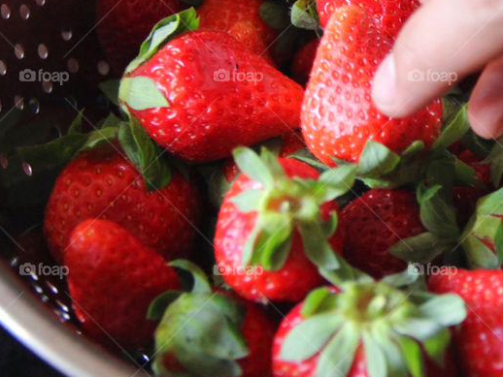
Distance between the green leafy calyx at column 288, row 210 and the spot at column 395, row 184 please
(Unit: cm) Looks like 4.1 cm.
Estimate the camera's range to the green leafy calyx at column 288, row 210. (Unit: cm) Close to 26.1 cm.
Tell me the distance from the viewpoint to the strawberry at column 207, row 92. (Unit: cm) I'd say 29.9 cm.
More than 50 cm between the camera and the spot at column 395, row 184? no
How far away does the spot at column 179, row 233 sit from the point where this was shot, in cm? It's 31.0 cm away.
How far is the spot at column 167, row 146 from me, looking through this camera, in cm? The depth is 30.8 cm.
